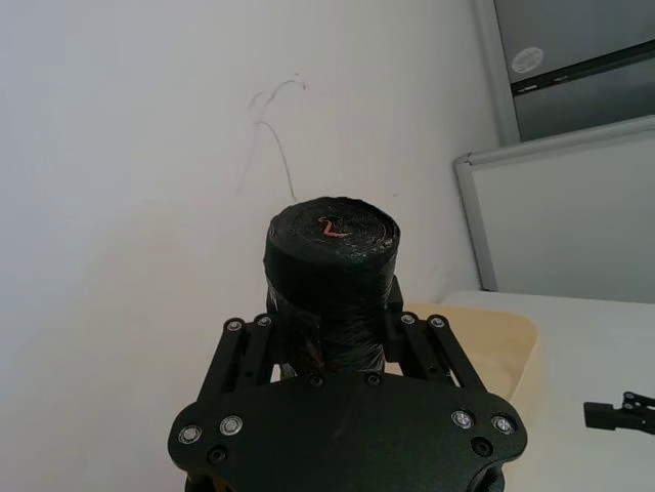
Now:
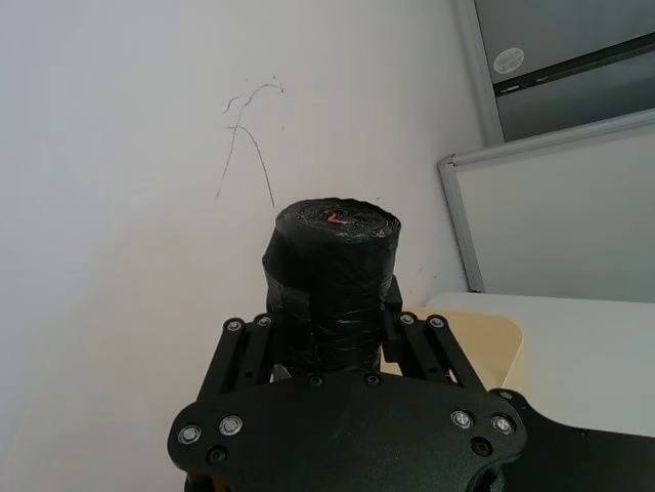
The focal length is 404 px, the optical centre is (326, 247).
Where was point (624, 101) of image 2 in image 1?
[645, 102]
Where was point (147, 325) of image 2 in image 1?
[173, 312]
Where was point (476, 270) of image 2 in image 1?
[489, 269]
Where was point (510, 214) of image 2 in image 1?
[525, 214]
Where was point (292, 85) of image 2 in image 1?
[313, 82]
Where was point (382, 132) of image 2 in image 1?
[399, 130]
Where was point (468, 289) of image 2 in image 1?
[481, 288]
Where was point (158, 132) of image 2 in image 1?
[185, 126]
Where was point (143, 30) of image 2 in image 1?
[174, 27]
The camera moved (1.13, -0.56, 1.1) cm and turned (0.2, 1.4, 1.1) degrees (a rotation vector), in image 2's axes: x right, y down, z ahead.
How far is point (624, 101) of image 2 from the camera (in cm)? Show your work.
Same point in image 1: (645, 102)
Lens distortion: small
Corrected for the turn = (645, 102) rotated by (-0.2, -1.4, -1.1) degrees = (626, 100)
Shift in x = 626 − 624 = 2 px, too small to triangulate
Estimated depth ≈ 132.6 cm
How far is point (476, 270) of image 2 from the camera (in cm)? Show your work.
Same point in image 1: (489, 269)
Lens distortion: small
Corrected for the turn = (489, 269) rotated by (-0.2, -1.4, -1.1) degrees = (478, 267)
Shift in y = 267 − 270 = -3 px, too small to triangulate
Estimated depth ≈ 116.9 cm
